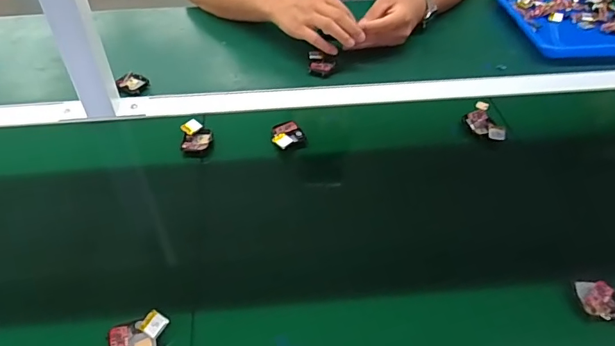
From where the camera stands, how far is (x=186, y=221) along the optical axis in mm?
890

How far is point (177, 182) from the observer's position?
0.874m

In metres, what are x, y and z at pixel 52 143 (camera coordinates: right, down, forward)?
(-0.362, -0.041, 0.641)

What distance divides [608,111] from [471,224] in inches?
30.60

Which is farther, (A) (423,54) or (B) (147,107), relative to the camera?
(A) (423,54)

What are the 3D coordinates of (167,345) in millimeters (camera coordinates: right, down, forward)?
(-125, 154, 405)

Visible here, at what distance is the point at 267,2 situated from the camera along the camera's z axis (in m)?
0.732

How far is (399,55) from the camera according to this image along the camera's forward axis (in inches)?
30.94

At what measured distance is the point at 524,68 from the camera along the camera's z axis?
2.485ft

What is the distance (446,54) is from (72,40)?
1.819 feet

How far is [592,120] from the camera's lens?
1.264 m

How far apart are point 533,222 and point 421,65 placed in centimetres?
31.0

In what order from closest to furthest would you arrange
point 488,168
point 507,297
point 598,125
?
point 507,297
point 488,168
point 598,125

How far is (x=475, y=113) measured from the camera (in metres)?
0.615

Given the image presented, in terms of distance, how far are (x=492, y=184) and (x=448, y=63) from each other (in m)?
0.226

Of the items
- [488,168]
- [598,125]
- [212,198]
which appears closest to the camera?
[488,168]

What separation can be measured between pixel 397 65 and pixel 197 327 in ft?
1.817

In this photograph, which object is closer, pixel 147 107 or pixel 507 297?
pixel 507 297

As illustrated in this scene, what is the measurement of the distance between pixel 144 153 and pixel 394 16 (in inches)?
17.17

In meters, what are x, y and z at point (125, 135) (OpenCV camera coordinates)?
(-0.271, -0.056, 0.676)

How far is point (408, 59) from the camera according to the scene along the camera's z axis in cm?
78.3

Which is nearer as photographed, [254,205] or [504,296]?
[504,296]

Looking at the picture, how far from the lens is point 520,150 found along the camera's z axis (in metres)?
0.593
